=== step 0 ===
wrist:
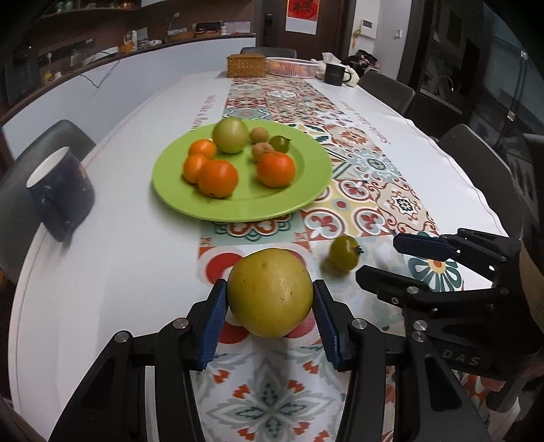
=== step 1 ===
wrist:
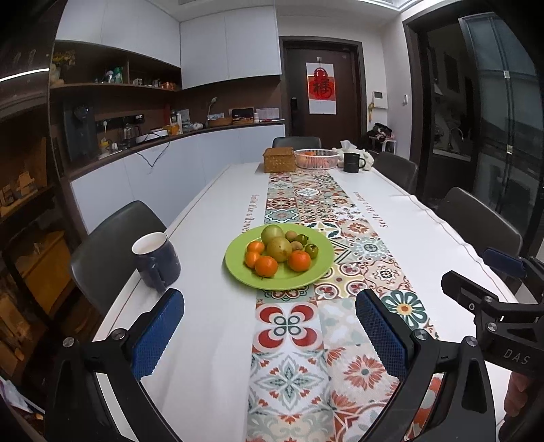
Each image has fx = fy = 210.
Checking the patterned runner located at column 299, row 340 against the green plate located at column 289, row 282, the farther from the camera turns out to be the green plate.
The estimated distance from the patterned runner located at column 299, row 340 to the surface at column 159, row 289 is 25.2 centimeters.
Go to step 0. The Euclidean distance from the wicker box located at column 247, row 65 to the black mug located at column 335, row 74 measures 36.5 centimeters.
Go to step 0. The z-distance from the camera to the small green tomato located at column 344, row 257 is 15.6 centimeters.
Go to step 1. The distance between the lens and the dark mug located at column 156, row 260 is 33.7 centimeters.
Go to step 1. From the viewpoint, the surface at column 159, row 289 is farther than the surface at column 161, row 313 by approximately 24.4 centimeters.
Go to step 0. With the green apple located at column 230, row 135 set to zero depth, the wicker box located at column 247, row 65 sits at 40.2 centimeters.
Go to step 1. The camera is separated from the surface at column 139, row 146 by 102.3 centimeters.
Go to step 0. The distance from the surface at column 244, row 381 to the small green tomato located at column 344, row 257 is 11.8 centimeters.
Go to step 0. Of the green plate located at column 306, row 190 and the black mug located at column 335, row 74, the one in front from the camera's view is the green plate.
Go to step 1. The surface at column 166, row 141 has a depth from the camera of 131.0 centimeters.
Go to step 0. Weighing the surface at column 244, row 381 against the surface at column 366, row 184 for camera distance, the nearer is the surface at column 244, row 381.
